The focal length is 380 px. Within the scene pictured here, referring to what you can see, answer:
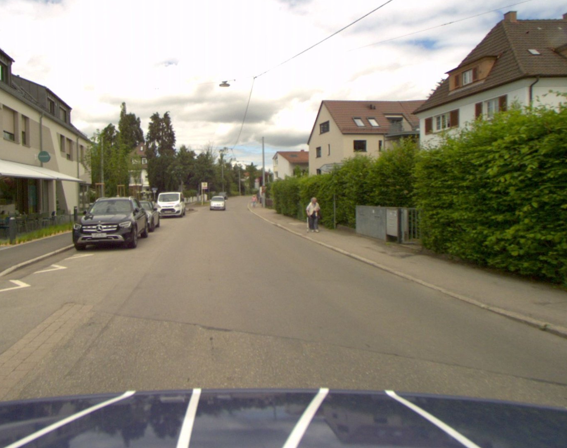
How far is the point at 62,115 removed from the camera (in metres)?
28.2

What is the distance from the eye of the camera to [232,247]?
12668 mm

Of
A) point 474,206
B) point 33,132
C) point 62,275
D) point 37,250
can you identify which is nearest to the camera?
point 62,275

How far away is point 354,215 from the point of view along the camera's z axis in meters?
15.7

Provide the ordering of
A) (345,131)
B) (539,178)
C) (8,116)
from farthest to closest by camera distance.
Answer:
1. (345,131)
2. (8,116)
3. (539,178)

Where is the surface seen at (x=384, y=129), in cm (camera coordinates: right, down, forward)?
(1068, -1091, 4601)

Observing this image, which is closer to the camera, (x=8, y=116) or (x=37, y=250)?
(x=37, y=250)

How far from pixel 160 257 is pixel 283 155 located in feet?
223

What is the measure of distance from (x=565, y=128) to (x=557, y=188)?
0.93 metres

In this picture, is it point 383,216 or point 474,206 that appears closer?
point 474,206

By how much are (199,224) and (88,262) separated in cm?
1229

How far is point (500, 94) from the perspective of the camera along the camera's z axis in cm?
2581

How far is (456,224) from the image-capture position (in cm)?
913

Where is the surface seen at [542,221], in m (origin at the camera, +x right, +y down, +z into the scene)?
(4.14, -0.07, 7.49)

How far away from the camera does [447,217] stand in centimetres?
1005

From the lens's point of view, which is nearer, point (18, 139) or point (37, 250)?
point (37, 250)

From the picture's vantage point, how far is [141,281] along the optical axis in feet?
23.7

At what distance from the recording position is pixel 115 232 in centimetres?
1021

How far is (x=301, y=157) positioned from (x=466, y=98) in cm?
4817

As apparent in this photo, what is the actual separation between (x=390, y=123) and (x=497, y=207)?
4111 cm

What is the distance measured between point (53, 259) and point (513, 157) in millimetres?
10709

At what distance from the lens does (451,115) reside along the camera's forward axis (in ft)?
97.5

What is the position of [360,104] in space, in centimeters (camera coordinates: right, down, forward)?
(874, -1482, 4898)
